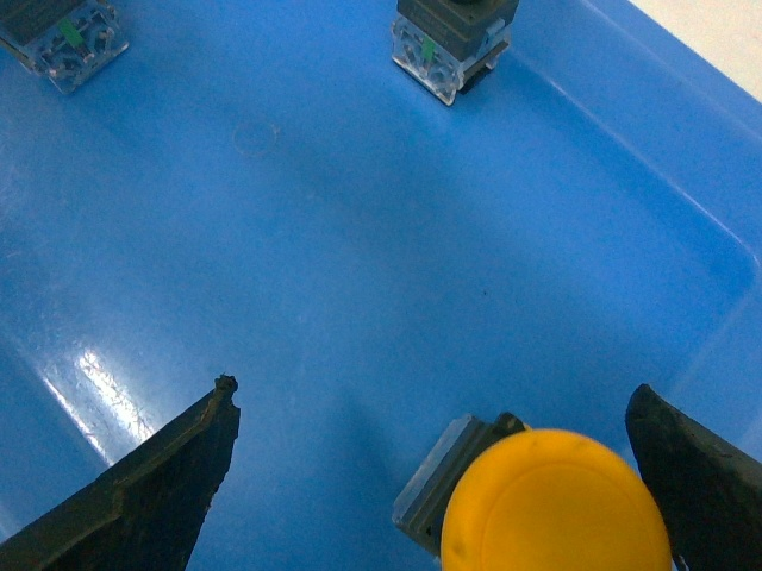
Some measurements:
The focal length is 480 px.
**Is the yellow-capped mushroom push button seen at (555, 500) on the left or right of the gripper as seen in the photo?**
right

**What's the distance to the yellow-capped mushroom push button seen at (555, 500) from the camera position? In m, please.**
0.075 m

